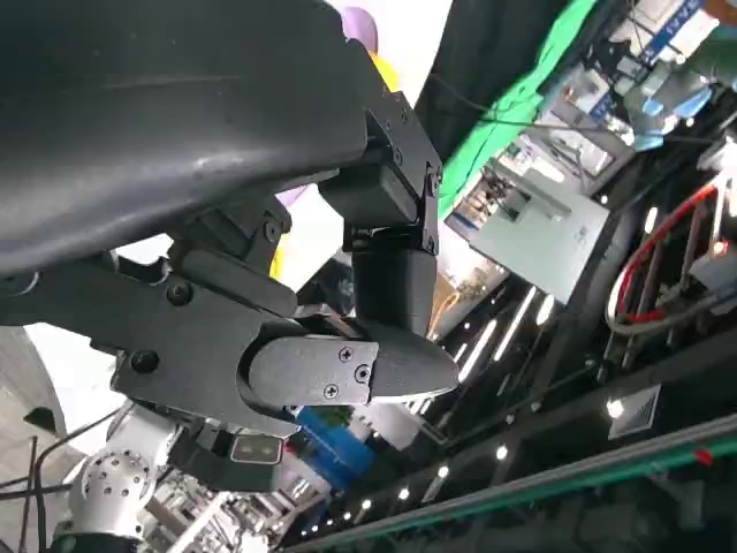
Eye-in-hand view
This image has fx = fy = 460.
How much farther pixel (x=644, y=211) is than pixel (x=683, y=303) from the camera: 1.5 meters.
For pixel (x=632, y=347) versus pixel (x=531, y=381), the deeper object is pixel (x=531, y=381).
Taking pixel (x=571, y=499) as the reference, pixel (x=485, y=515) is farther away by 0.5 meters.
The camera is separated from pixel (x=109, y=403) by 0.4 meters.
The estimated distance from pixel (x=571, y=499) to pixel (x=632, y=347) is 1.2 meters.
